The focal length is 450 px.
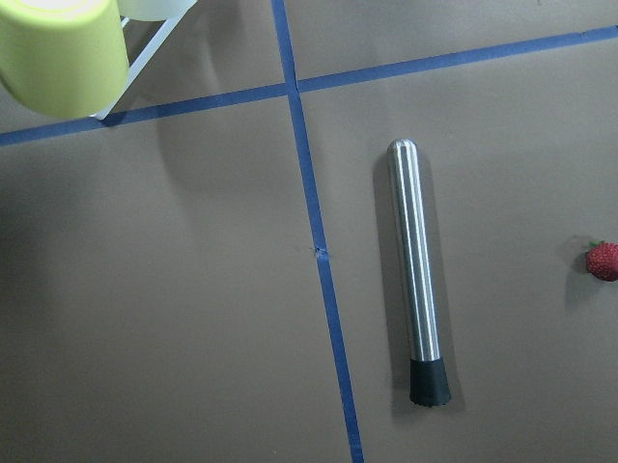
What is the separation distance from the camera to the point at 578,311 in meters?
0.370

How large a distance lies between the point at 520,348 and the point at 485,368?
1.33 inches

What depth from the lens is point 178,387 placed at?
14.62 inches

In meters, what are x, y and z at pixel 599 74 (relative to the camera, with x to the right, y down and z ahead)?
(0.232, -0.128, 0.358)

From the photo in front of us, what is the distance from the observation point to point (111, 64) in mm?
253

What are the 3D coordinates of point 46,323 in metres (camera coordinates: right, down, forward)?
(-0.215, 0.073, 0.367)

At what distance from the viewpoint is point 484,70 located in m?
0.358

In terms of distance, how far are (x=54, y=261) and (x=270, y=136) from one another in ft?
0.666

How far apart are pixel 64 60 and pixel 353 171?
21.3 cm

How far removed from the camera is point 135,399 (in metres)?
0.372

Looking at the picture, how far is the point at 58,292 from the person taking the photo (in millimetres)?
366

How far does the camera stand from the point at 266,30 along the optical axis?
35.4 cm

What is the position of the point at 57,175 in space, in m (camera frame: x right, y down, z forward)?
(-0.202, -0.047, 0.360)

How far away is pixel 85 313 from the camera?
0.367m

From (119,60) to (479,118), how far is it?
0.873 feet

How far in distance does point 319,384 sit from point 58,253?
238mm

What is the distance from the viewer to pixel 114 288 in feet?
1.200

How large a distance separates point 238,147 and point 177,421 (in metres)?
0.232
